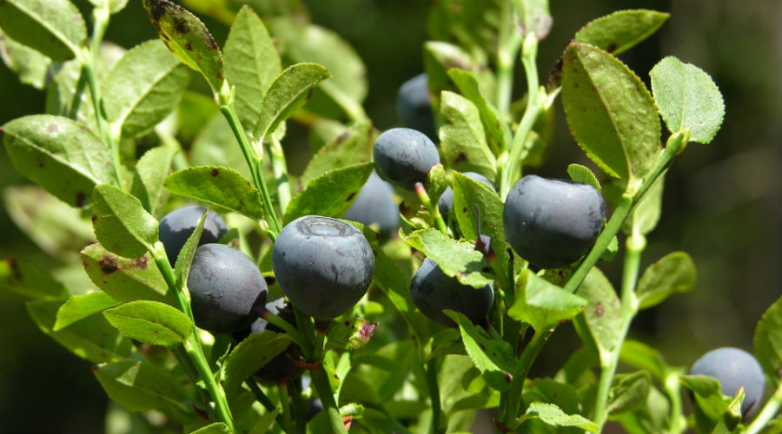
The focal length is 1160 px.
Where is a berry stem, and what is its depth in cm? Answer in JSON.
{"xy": [626, 321], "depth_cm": 11.8}
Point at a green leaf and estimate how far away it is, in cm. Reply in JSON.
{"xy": [609, 112], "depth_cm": 9.0}
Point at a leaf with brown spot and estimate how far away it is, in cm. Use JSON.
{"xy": [217, 189], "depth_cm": 9.4}
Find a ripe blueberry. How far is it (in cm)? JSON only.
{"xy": [322, 265], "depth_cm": 8.9}
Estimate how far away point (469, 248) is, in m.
0.089
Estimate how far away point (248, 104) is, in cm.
10.9
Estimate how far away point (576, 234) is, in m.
0.086
